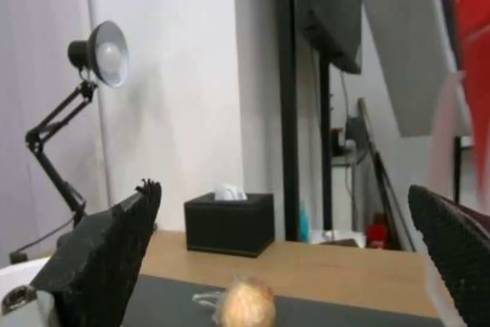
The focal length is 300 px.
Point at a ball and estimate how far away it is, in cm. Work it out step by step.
Pixel: (245, 311)
Edges: (216, 308), (275, 318)
Size in the image = sqrt((275 - 216)^2 + (318 - 308)^2) = 60 px
Physical size ≈ 8.5 cm
Distance from the camera = focal length * physical size / size in the image = 300 * 8.5 / 60 = 42.5 cm
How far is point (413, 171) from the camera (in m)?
2.63
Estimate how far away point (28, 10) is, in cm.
108.4
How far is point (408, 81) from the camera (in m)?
1.60
